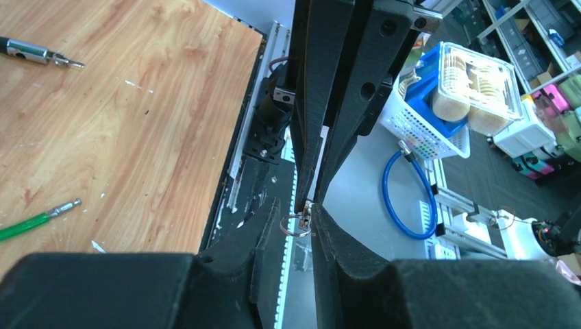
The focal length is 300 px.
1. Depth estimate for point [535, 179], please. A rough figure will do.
346 cm
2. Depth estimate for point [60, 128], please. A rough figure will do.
38 cm
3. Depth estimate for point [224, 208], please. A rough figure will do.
46 cm
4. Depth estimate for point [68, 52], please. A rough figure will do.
43 cm
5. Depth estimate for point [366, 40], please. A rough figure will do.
15 cm
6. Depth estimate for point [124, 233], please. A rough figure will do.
37 cm
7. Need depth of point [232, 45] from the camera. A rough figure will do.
62 cm
